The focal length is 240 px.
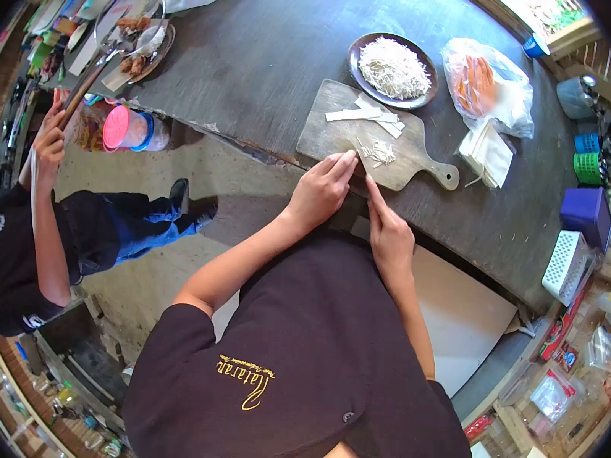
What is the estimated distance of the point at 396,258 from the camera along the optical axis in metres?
0.35

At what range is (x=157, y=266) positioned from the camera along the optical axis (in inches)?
59.80

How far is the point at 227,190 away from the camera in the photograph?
4.529 ft

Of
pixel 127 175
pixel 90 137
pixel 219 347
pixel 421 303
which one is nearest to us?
pixel 219 347

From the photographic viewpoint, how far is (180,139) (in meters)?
1.37

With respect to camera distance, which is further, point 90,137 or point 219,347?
point 90,137

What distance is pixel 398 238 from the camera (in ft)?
1.14

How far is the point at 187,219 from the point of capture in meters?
1.33

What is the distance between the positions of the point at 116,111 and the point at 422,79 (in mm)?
1506

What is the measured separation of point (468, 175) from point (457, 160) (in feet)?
0.14

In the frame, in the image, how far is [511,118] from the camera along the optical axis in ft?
0.95

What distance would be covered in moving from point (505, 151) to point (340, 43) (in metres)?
0.42

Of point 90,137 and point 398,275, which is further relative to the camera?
point 90,137

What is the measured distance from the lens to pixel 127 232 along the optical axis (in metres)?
0.75

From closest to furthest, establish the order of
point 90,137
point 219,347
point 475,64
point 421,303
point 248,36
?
point 219,347 → point 475,64 → point 248,36 → point 421,303 → point 90,137

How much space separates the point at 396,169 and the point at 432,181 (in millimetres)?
86

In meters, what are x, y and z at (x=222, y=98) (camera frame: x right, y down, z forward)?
(-0.168, -0.270, 0.407)

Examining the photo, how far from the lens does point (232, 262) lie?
370 mm

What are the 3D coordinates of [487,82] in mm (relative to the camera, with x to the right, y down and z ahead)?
(397, -324, 318)

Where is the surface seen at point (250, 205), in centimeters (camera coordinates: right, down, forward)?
(-34.2, -14.8, 143.9)

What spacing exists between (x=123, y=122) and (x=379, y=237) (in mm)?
1423

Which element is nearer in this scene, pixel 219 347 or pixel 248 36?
pixel 219 347

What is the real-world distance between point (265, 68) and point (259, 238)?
1.131 feet
